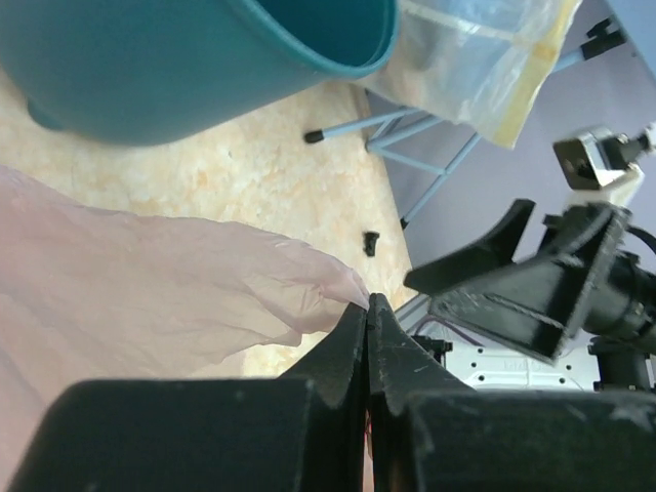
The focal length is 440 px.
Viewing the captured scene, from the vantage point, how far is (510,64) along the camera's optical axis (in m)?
0.467

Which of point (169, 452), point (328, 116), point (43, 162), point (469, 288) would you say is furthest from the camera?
point (328, 116)

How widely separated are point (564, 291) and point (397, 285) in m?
0.571

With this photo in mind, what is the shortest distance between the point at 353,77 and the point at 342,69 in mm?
15

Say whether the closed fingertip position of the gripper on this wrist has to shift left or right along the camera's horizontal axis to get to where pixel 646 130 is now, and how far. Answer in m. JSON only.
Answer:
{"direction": "right", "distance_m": 0.192}

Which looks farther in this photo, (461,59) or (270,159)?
(270,159)

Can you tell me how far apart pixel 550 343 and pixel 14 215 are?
343 millimetres

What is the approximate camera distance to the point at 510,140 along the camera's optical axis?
0.533 m

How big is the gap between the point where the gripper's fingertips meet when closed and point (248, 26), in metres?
0.178

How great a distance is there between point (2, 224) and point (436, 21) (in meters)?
0.435

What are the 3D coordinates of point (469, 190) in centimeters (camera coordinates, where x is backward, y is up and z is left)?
(-82.6, 10.7, -27.2)

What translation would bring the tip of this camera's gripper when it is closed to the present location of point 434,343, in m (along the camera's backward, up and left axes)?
(-0.438, -0.113, -0.130)

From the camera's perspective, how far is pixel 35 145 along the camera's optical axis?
0.403 metres

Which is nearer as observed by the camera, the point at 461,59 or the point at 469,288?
the point at 469,288

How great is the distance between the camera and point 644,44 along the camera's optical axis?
1.746 feet

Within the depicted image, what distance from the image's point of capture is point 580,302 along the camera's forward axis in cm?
24.5

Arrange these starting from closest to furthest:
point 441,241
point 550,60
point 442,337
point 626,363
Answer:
point 550,60, point 626,363, point 442,337, point 441,241

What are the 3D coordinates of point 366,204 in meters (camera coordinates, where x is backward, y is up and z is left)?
(-0.787, 0.074, -0.070)

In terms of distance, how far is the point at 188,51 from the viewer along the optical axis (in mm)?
276

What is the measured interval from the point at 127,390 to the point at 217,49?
0.270 metres

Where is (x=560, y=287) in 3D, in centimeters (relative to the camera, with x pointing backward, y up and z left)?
(-25.1, -2.5, -13.8)

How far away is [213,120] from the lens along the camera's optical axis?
0.373m

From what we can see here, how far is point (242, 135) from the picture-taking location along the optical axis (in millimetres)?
589

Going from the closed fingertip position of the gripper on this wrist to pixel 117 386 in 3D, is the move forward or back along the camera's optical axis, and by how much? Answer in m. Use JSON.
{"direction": "back", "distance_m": 0.113}

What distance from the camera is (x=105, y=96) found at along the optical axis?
0.342 meters

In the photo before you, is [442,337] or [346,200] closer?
[442,337]

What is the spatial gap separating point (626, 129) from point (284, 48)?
2.120 ft
